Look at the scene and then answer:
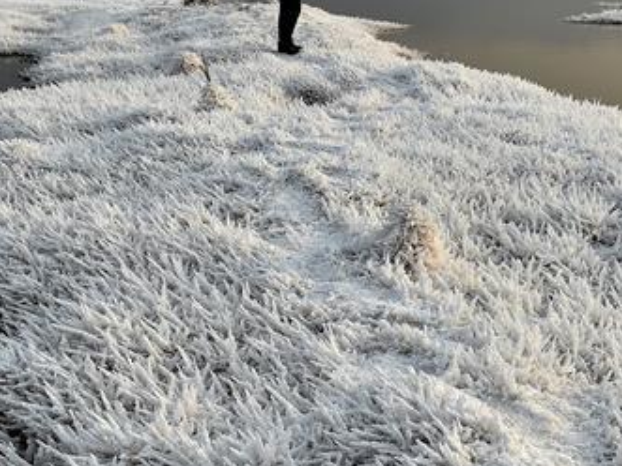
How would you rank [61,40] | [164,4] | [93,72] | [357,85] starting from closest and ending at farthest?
[357,85] < [93,72] < [61,40] < [164,4]

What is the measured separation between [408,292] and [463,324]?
0.82 meters

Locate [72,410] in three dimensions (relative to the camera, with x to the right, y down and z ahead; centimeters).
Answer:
(-175, 131, 662)

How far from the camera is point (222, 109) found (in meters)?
16.4

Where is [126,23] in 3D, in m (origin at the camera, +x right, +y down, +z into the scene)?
(-6.76, -7.85, 32.29)

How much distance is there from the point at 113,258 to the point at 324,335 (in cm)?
309

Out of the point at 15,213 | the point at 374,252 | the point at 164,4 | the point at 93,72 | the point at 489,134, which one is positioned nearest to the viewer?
the point at 374,252

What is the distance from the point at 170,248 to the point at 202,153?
421cm

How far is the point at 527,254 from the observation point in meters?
9.01

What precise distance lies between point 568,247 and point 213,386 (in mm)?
4303

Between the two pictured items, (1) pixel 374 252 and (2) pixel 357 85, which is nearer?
(1) pixel 374 252

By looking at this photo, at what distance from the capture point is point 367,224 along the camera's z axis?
9767 millimetres

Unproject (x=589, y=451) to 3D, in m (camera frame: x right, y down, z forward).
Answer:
(1.81, 1.42, 5.45)

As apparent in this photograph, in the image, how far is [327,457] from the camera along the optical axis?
5566mm

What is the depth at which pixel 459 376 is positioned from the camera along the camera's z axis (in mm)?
6271

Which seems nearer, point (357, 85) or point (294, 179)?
point (294, 179)

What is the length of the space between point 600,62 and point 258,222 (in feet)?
58.3

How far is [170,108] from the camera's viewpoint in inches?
658

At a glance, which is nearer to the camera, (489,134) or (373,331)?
(373,331)

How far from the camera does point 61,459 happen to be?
20.6 feet

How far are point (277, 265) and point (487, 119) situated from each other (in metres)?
7.66

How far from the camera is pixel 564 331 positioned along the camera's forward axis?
23.0ft

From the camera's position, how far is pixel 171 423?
20.1 ft
